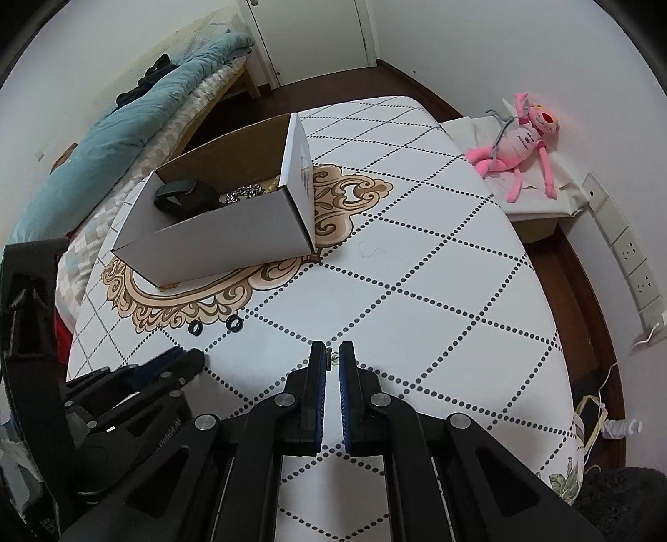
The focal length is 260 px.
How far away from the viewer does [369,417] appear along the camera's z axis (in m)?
0.07

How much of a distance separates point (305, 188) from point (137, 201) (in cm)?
17.9

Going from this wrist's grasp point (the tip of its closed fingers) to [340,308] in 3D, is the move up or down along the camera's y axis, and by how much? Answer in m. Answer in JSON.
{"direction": "up", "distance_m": 0.020}

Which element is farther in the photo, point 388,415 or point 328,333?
point 328,333

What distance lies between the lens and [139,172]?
0.45 meters

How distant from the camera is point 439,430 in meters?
0.06

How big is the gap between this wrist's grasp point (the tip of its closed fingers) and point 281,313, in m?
0.07

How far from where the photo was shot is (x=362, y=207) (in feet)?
0.71

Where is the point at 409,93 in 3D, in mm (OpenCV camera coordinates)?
(480, -1167, 1206)

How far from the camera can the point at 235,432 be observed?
0.205 ft

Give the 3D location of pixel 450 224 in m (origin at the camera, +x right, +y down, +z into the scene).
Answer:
(0.097, -0.048, 0.189)

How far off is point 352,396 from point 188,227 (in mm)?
155

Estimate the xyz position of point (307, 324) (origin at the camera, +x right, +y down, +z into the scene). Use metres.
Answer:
(-0.017, 0.028, 0.176)

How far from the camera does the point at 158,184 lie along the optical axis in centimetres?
22.9

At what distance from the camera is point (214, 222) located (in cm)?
15.9

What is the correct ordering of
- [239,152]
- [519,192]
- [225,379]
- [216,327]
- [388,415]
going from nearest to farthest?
[388,415] < [225,379] < [216,327] < [239,152] < [519,192]

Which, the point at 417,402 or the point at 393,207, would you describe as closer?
the point at 417,402

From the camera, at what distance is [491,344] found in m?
0.14

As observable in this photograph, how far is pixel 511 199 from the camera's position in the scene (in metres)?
0.47

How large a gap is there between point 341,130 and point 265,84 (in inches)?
82.48

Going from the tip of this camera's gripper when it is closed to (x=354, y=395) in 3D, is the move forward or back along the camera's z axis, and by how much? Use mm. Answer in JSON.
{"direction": "back", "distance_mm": 53}

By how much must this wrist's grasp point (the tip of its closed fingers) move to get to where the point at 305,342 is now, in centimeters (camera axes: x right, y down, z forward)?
(-1.9, 0.3, 4.1)

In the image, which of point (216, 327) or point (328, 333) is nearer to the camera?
point (328, 333)

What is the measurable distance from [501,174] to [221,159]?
66.7 centimetres

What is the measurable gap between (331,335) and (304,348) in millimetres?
20

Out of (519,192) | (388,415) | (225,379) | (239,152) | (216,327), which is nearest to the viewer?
(388,415)
